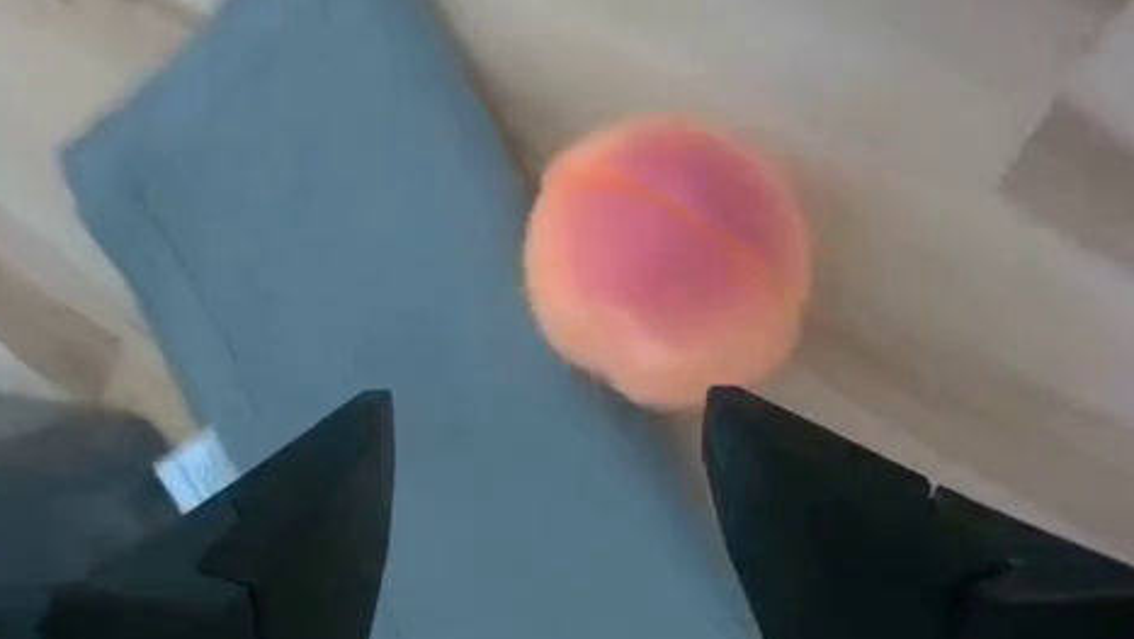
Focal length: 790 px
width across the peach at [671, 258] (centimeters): 5.0
